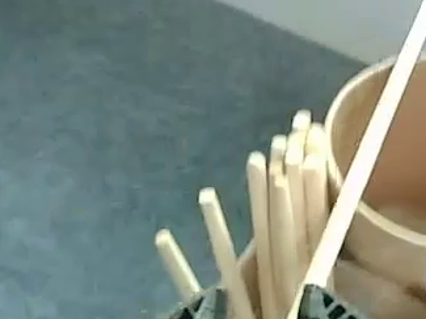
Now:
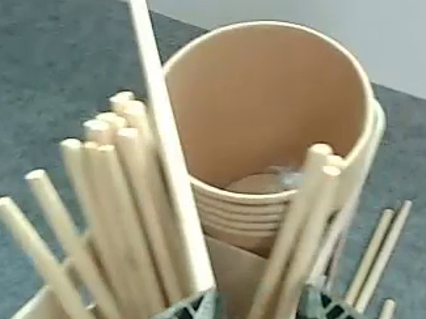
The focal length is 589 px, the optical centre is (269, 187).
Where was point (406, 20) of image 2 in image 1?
out of view
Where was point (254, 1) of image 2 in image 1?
[375, 19]
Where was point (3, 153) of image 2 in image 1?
[113, 146]
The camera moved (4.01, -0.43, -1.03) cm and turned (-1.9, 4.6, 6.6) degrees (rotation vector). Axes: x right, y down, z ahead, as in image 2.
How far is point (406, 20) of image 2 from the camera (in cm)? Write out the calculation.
Match in image 1: out of view, so can't triangulate
Depth by eye ≈ 41.6 cm
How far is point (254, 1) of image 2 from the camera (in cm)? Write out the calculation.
Match in image 1: (375, 19)
Lens distortion: small
With the camera's turn undone = (375, 19) rotated by (1.9, -4.6, -6.6) degrees = (307, -9)
Shift in x = 307 - 254 = 53 px
Pixels from centre = 307 - 269 = 38 px
Depth = (focal length * move right - pixels from centre * move ahead) / shift = (589 * 4.01 - 38 * (-1.03)) / 53 = (2361.89 - (-39.14)) / 53 = 2401.03 / 53 = 45.3 cm
